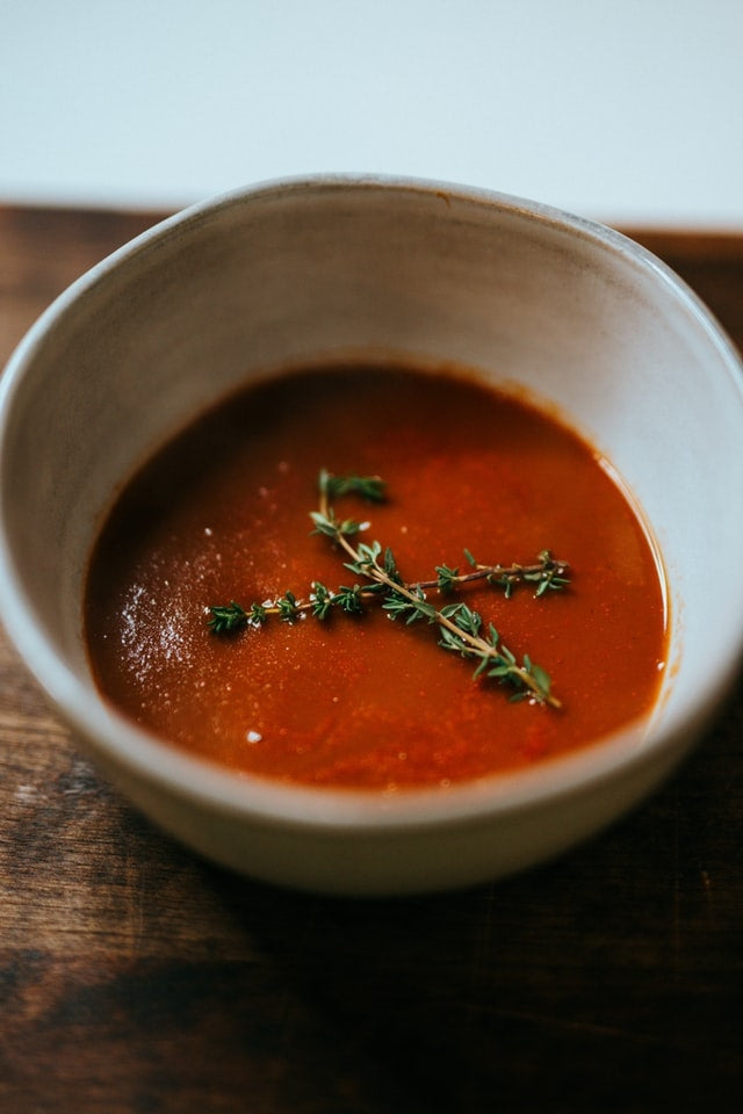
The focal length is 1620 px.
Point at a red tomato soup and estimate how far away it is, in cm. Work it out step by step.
Pixel: (373, 656)
Edges: (89, 586), (661, 581)
Apparent size = sqrt((661 - 89)^2 + (586 - 581)^2) = 572 px
Real size: about 10.0 cm
Depth = focal length * real size / apparent size = 1620 * 10.0 / 572 = 28.3 cm
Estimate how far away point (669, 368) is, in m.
0.282
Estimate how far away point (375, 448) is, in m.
0.309
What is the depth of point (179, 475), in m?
0.302
